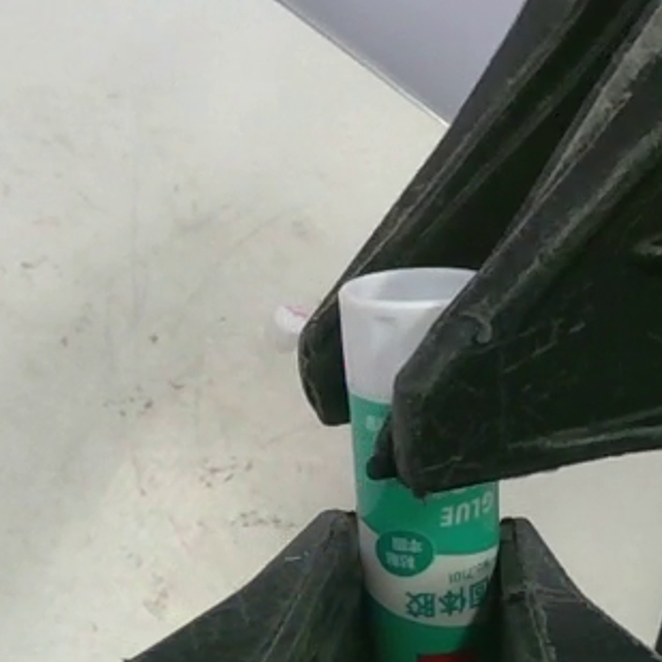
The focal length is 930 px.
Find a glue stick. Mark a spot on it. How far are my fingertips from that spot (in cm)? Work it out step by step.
Where the fingertips would meet: pixel (429, 536), depth ≈ 14.9 cm
Glue stick: pixel (425, 536), depth ≈ 12.0 cm
Ahead = object depth − fingertip depth = 12.0 − 14.9 = -2.9 cm
Right of the fingertips ≈ 0.0 cm
Down from the fingertips ≈ -0.3 cm
Total distance = √(ahead² + right² + down²) = √((-2.9)² + 0.0² + (-0.3)²) = 2.9 cm
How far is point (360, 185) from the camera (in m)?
0.630
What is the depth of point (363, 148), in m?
0.649
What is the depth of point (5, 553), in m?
0.409
